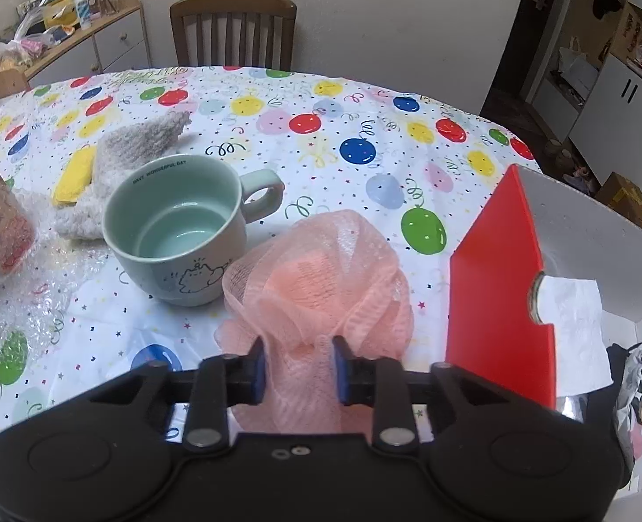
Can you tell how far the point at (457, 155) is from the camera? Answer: 13.6 in
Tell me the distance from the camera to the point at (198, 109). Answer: 13.7 in
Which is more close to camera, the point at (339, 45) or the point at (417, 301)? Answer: the point at (417, 301)
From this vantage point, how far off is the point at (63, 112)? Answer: 13.7 in
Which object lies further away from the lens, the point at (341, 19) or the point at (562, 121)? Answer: the point at (562, 121)
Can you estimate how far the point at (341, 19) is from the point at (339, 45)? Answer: 3.8 in
